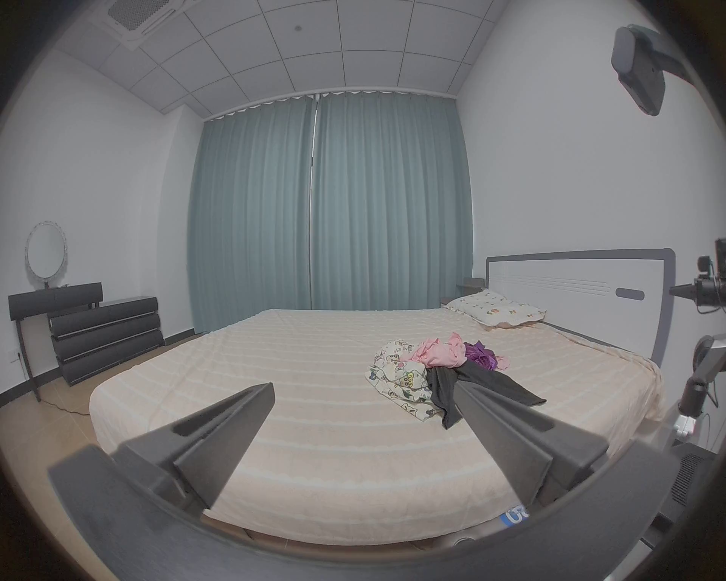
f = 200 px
If you stretched a string from point x=270, y=261 straight to point x=201, y=308, how long would it be?
1) 1.16 m
2) 0.62 m
Answer: 1)
Not the pixel distance, the real one: how far is point x=258, y=284 from point x=348, y=152?
1) 5.92 m
2) 0.90 m
3) 1.69 m
4) 3.16 m
Answer: 3)
Does point x=389, y=457 appear deeper in the image than point x=270, y=261?
1) Yes
2) No
Answer: 2)
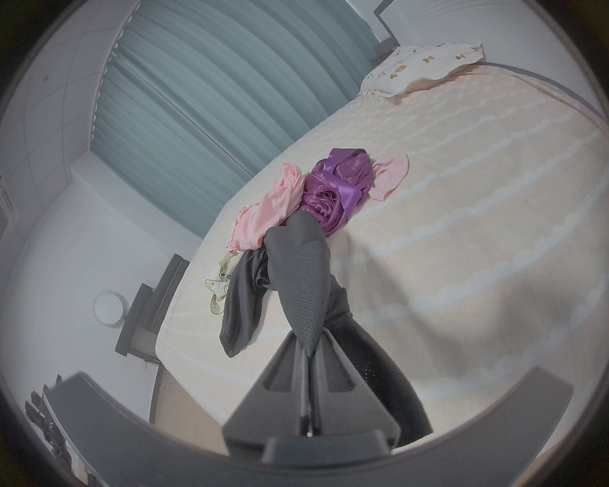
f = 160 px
If you stretched a string from point x=232, y=285 straight to point x=262, y=136, how long would it be?
1) 2.91 m
2) 10.28 m
3) 1.54 m
4) 5.47 m
Answer: 3)
Not the pixel distance, the real one: how far is point x=174, y=190 from point x=252, y=189?
1) 1.00 m
2) 1.74 m
Answer: 2)
Does point x=226, y=323 appear deeper in the image than point x=252, y=189?
1) No
2) Yes
Answer: 1)
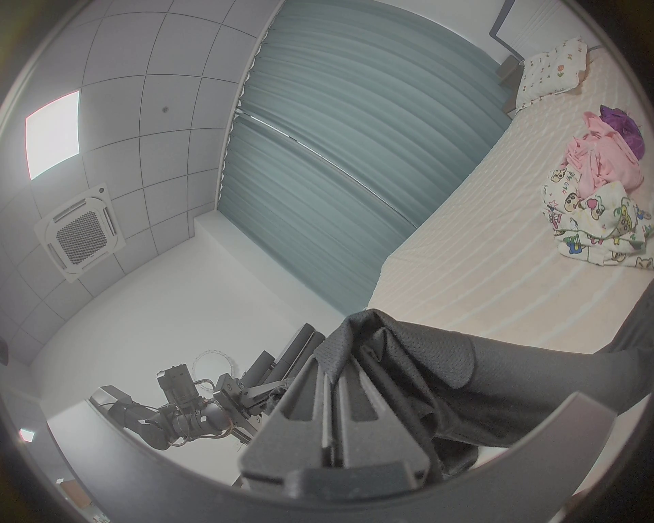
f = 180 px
If you stretched a string from point x=248, y=217 straight to point x=231, y=126, how long would it be?
1) 0.14 m
2) 0.30 m
3) 1.30 m
4) 0.62 m
Answer: 3)
Not the pixel distance, the real one: how far is point x=273, y=167 from point x=353, y=283?
1) 0.86 m
2) 1.73 m
3) 1.22 m
Answer: 2)
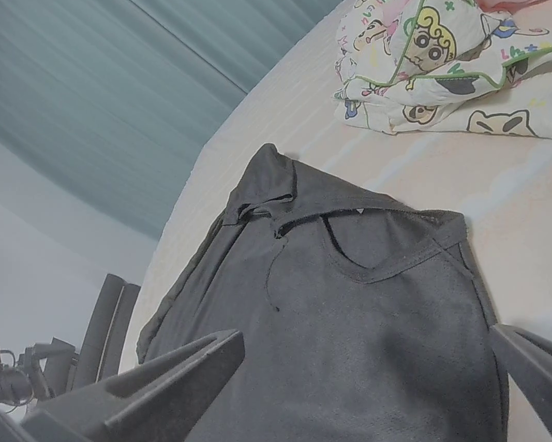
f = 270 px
If you stretched a string from point x=170, y=334 straight to point x=266, y=303, how long would it be?
1) 0.06 m
2) 0.24 m
3) 0.47 m
4) 0.12 m
Answer: 2)
Not the pixel distance, the real one: how far is point x=218, y=126 from point x=549, y=197?
1) 1.86 m
2) 4.49 m
3) 2.89 m
Answer: 1)
